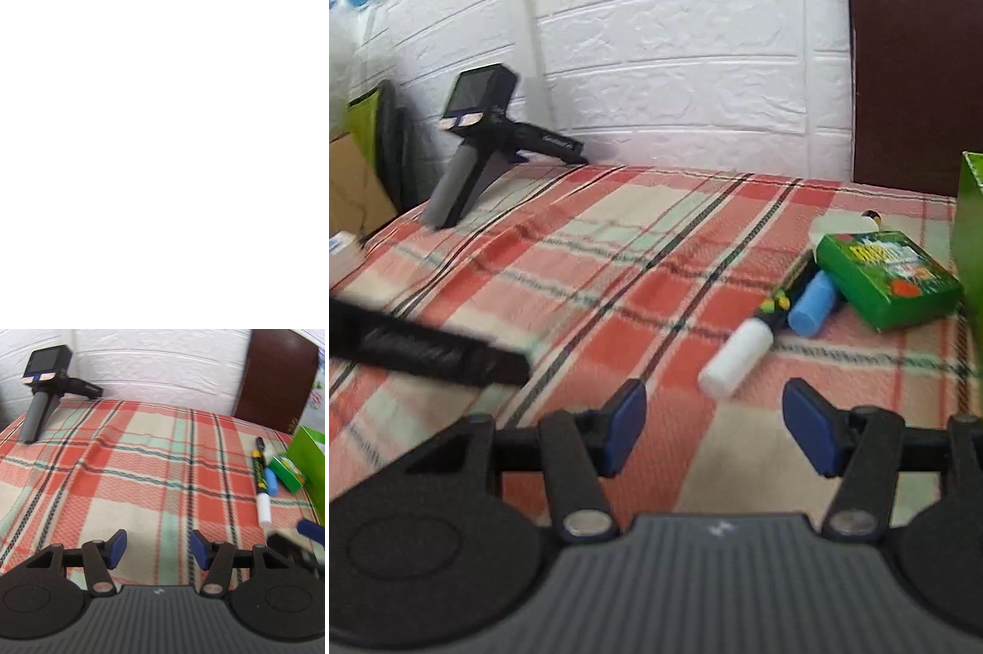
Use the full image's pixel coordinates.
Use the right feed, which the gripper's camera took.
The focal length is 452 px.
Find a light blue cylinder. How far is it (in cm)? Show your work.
Location: (810, 311)
Opposite edges: (799, 296), (830, 316)
Size in pixels = sqrt((830 - 799)^2 + (316 - 296)^2) = 37 px
Physical size: about 1.8 cm
Distance = focal length * physical size / size in pixels = 452 * 1.8 / 37 = 22.0 cm
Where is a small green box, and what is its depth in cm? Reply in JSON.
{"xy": [887, 280], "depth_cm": 20.7}
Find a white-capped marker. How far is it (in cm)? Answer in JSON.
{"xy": [757, 337], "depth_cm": 20.7}
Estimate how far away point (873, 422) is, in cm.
8.9
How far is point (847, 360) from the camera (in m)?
0.206
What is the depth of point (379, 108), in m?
0.522
